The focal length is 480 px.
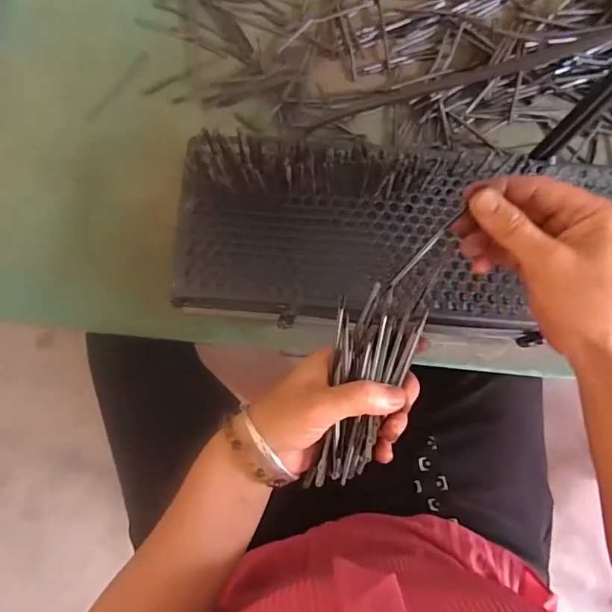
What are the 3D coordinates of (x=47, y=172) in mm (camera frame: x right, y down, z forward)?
(-248, -128, 458)

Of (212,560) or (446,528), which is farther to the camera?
(446,528)

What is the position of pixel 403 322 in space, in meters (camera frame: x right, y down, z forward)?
(0.065, 0.011, 0.320)

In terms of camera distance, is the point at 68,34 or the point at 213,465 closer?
the point at 213,465

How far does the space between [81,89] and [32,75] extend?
0.05m

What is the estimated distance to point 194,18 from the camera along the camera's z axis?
509 millimetres

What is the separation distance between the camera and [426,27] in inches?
20.42

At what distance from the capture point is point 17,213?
0.44 meters

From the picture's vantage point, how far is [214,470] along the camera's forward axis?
31.4 centimetres

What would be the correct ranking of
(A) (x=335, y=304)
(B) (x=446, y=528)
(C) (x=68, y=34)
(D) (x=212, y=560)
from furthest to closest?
(C) (x=68, y=34)
(B) (x=446, y=528)
(A) (x=335, y=304)
(D) (x=212, y=560)

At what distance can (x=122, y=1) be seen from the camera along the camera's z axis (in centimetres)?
50.1

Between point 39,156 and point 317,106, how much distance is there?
27.7 centimetres

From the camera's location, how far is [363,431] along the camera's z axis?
1.022 ft

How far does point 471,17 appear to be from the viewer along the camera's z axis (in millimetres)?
514

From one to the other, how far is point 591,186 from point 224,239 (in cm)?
39.3

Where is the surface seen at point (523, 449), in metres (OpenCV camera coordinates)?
(0.221, 0.146, 0.486)

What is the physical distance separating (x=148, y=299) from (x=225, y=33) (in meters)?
0.30

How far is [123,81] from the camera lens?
1.605 feet

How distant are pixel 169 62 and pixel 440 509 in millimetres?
521

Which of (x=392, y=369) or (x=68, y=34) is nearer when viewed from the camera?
(x=392, y=369)

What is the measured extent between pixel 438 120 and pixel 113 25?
0.35m

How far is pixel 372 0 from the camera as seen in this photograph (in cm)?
51.8

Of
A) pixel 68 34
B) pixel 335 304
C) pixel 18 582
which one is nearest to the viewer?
pixel 335 304
